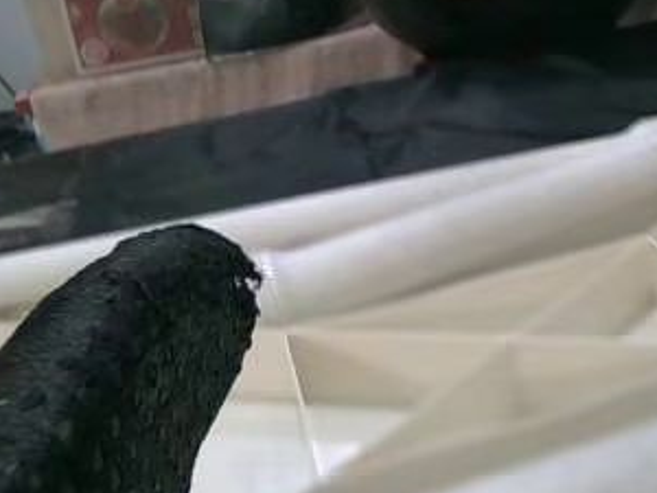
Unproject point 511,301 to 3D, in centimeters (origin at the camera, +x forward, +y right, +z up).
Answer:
(37.2, 7.8, -2.4)

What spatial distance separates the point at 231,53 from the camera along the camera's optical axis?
1.198m

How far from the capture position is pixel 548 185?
1.374 feet

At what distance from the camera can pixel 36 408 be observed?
0.225 feet

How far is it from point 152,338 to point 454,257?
0.334m

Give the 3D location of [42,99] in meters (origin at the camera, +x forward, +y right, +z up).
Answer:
(1.200, -0.370, 0.191)

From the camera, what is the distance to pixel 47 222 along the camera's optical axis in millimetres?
679

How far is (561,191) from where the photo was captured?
41.7cm

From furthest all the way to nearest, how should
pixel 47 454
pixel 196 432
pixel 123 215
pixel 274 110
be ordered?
pixel 274 110, pixel 123 215, pixel 196 432, pixel 47 454

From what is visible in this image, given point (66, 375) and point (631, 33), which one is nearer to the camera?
point (66, 375)

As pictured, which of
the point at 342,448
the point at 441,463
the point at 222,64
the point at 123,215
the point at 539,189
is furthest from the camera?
the point at 222,64

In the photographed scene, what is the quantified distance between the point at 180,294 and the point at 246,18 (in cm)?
114.2

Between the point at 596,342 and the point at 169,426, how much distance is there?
10.31 inches

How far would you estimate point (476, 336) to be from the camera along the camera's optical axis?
1.136 feet

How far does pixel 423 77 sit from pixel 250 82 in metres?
0.409

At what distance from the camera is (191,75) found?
1203 mm

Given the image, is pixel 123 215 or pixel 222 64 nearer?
pixel 123 215

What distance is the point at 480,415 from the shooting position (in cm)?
32.2

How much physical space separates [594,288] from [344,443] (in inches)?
4.65

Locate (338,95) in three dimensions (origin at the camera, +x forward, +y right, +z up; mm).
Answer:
(866, 10, 146)

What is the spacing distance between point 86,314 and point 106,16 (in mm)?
1188

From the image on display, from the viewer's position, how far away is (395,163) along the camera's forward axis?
0.642 metres

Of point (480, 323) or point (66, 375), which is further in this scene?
point (480, 323)
